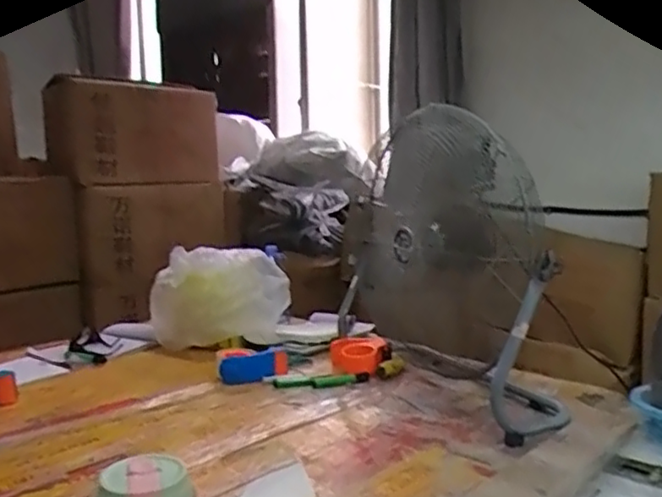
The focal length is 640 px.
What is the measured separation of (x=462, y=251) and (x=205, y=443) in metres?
0.620

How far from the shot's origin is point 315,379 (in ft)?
4.518

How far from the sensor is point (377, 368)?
1.416m

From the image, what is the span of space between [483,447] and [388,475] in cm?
17.9

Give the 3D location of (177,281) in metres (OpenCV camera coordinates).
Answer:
(-0.395, 0.086, 1.655)

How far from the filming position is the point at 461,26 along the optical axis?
264.7cm

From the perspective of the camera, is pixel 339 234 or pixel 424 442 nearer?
pixel 424 442

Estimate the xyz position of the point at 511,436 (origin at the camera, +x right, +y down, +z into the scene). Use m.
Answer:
(0.297, 0.311, 1.059)

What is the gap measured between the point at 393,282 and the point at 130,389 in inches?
25.68

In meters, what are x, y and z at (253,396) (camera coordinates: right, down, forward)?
(-0.158, 0.302, 1.305)

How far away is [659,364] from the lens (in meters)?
1.085

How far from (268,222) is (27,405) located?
1738 mm

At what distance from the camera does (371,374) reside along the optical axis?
4.612ft

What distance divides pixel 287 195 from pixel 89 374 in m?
1.535

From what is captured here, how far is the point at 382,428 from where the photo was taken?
1127 millimetres

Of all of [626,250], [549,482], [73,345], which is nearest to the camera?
[549,482]

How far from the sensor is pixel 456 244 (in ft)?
4.255

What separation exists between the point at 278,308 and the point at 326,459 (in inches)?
26.78

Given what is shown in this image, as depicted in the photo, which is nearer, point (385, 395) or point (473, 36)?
point (385, 395)

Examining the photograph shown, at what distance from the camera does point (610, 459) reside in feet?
3.357

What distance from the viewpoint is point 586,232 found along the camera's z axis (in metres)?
2.092

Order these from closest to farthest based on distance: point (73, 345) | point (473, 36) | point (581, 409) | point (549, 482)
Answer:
point (549, 482) → point (581, 409) → point (73, 345) → point (473, 36)
